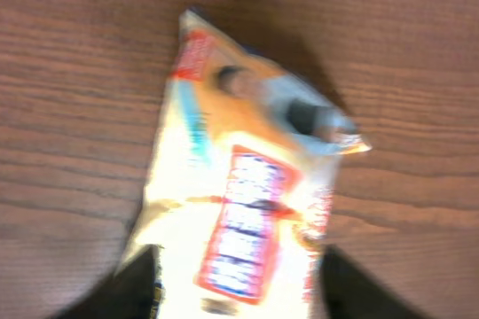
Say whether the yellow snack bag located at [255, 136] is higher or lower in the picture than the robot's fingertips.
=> In the picture, the yellow snack bag located at [255, 136] appears higher than the robot's fingertips.
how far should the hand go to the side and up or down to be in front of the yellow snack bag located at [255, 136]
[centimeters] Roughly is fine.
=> Right by 1 centimetre / up by 2 centimetres.
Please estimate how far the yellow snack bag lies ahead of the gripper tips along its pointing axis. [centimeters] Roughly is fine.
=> 6 centimetres.
